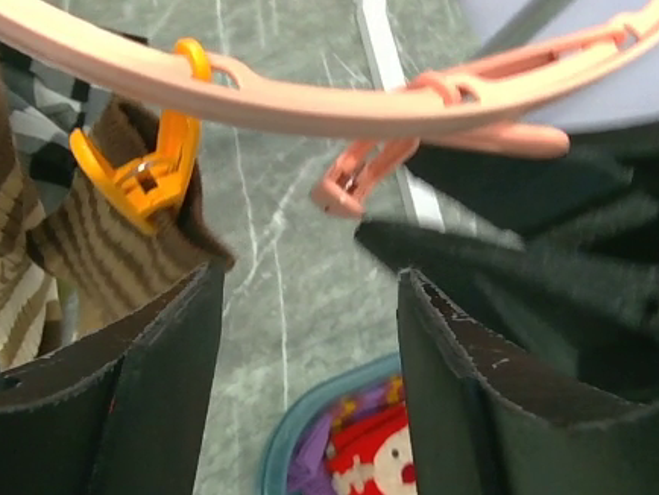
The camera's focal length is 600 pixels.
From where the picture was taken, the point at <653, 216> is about 0.19 metres away.
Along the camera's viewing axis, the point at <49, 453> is 0.06 metres out.
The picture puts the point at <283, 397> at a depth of 0.49 metres.
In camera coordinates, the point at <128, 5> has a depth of 0.56 metres.
